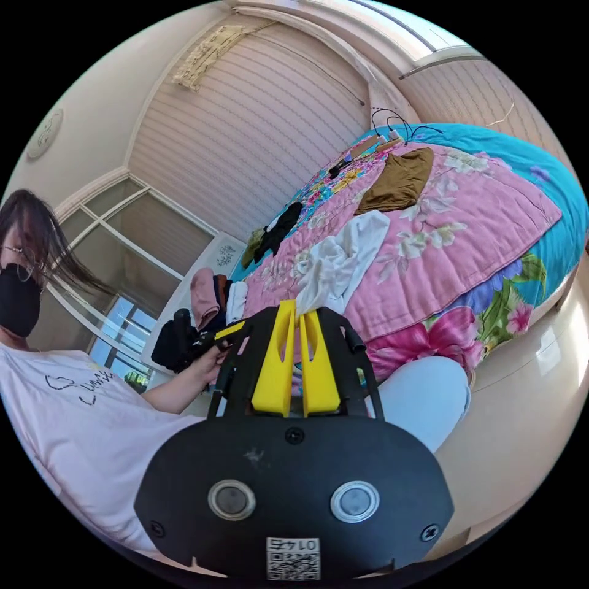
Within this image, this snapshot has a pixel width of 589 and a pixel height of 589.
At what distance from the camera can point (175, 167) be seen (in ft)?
4.36

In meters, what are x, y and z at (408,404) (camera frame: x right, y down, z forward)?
(0.146, 0.132, 0.168)

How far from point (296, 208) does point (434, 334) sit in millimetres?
1139

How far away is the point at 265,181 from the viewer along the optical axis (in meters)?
1.54

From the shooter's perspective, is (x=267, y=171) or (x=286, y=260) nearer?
(x=286, y=260)

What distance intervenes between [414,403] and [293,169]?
6.312 ft

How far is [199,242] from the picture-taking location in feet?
6.31

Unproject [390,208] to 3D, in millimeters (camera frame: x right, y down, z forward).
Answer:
(249, -239, 371)

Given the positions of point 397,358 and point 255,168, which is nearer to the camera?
point 397,358

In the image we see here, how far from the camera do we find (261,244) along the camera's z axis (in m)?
1.28

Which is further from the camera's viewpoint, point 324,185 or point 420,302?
point 324,185

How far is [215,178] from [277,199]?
747mm

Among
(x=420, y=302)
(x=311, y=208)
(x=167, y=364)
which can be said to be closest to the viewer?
(x=420, y=302)

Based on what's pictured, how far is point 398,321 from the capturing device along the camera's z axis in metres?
0.25

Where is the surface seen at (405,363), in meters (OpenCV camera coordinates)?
(0.188, 0.107, 0.246)

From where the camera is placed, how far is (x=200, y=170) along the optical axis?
1410mm

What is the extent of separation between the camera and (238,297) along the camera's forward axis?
0.91 metres

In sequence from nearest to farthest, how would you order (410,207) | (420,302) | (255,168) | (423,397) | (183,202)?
(423,397)
(420,302)
(410,207)
(255,168)
(183,202)

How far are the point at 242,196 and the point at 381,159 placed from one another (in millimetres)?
1559

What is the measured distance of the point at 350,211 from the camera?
0.53m

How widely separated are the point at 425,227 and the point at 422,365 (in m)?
0.26

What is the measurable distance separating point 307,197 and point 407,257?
112.8cm

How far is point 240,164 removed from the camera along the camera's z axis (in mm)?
1394
